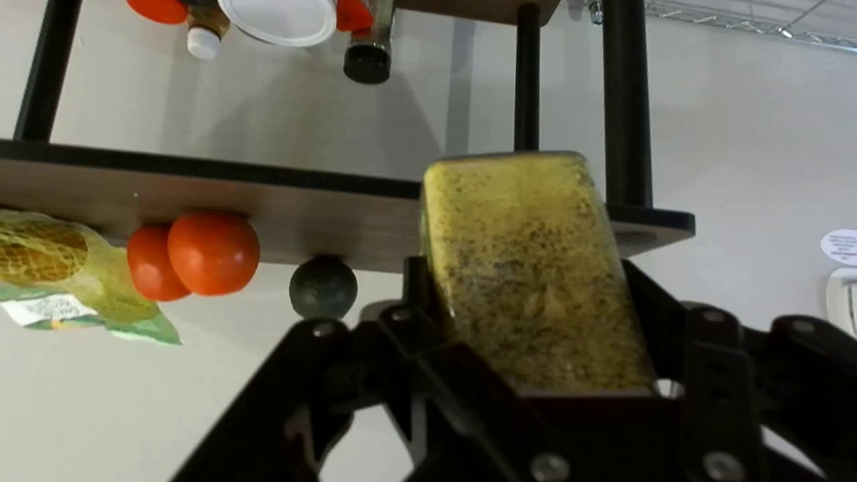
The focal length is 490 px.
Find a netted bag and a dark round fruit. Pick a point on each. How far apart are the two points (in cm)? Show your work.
Netted bag: at (73, 268), depth ≈ 38.9 cm
Dark round fruit: at (323, 288), depth ≈ 46.6 cm
Difference in the image plane ≈ 18.3 cm
Depth difference = 46.6 − 38.9 = 7.7 cm
Straight-line distance = √(difference in the image plane² + depth difference²) = √(18.3² + 7.7²) = 19.9 cm
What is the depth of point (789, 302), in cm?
80.8
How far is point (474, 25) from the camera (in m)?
0.771
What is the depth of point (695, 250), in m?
0.790
